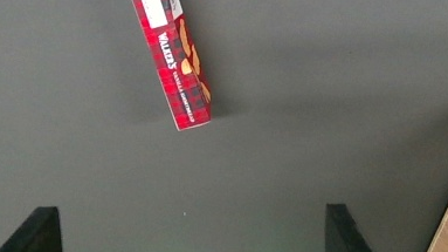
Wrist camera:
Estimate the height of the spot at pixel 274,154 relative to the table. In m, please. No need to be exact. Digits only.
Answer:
0.00
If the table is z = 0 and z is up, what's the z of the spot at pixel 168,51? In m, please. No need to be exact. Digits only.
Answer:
0.09
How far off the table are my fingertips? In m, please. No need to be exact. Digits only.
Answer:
0.46
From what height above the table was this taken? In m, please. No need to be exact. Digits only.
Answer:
0.60
